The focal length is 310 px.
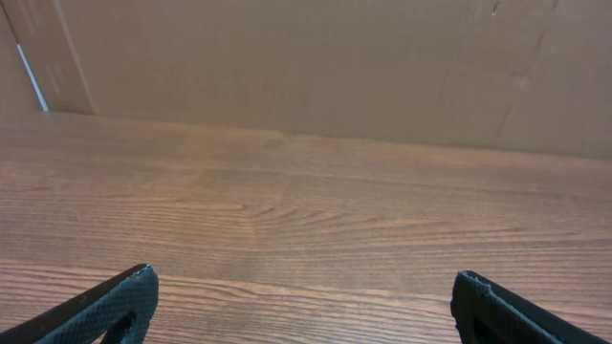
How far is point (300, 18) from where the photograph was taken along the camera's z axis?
512 millimetres

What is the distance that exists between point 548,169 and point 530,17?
26.8 centimetres

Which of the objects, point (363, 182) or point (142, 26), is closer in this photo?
point (363, 182)

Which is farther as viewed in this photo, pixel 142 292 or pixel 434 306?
pixel 434 306

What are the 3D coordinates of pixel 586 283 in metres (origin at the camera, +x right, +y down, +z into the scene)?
(0.302, 0.120, 0.333)

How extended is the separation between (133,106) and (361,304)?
56.8cm

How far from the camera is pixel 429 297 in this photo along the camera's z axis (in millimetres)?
300

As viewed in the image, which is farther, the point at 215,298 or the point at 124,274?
the point at 215,298

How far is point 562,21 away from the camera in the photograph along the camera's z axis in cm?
50.8

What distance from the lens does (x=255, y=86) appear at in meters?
0.578

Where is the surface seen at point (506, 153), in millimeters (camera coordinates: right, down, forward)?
(398, -39, 615)

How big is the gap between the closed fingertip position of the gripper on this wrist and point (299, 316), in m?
0.199

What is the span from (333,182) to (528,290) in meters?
0.267

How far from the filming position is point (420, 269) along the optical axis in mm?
330

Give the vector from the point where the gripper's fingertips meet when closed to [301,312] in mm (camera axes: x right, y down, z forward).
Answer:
(-4, 91, 180)

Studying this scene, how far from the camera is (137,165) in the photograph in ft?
1.538

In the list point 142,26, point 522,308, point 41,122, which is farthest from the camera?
point 41,122

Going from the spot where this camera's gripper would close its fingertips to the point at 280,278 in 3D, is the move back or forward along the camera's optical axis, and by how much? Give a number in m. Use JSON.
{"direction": "forward", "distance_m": 0.211}

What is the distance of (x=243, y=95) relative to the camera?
1.926ft

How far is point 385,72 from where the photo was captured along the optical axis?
555 millimetres

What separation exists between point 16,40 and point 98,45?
152 mm

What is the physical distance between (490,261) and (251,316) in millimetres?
269

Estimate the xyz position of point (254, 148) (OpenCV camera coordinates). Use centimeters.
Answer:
(-9.2, -4.3, 54.7)

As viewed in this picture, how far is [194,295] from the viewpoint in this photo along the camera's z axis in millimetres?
281

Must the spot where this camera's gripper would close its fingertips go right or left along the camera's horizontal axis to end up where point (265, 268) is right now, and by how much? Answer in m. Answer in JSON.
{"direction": "left", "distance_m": 0.041}

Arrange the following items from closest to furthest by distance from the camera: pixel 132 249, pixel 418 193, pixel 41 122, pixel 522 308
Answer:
pixel 522 308
pixel 132 249
pixel 418 193
pixel 41 122

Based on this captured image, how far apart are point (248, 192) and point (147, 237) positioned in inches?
5.42
